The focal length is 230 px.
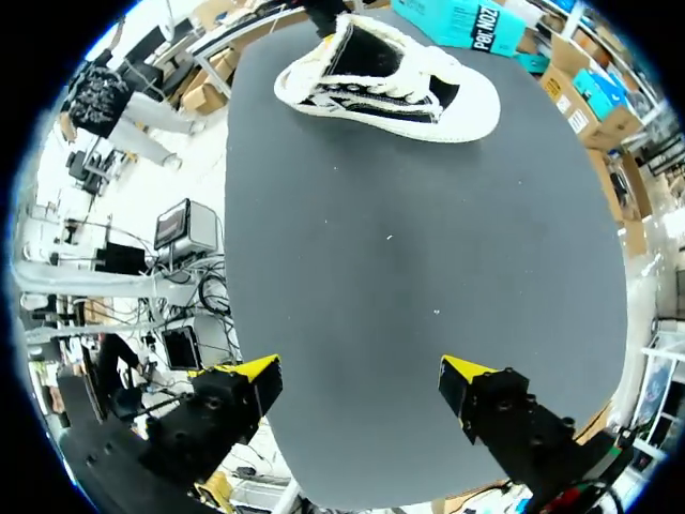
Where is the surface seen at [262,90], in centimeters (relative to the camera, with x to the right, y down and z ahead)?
(-18.3, -35.4, 30.0)

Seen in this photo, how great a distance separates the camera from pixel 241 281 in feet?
0.865

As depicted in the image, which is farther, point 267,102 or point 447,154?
point 267,102

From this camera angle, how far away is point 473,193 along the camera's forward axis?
9.53 inches

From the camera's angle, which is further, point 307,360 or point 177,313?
point 177,313

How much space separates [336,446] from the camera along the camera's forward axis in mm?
231

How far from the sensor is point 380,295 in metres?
0.244

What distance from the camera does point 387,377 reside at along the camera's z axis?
23.4 centimetres

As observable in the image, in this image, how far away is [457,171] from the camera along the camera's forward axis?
24.6cm

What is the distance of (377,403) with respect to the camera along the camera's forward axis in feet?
0.763

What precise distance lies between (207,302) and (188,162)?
118.2 cm

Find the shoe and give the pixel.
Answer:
(385,80)

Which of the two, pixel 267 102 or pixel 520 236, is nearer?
pixel 520 236

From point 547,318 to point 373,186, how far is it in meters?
0.290

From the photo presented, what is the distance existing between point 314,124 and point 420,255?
24.1 cm

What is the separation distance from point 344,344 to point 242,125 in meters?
0.388

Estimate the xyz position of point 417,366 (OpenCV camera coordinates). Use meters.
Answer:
(0.069, 0.106, 0.232)

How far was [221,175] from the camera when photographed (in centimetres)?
115.9
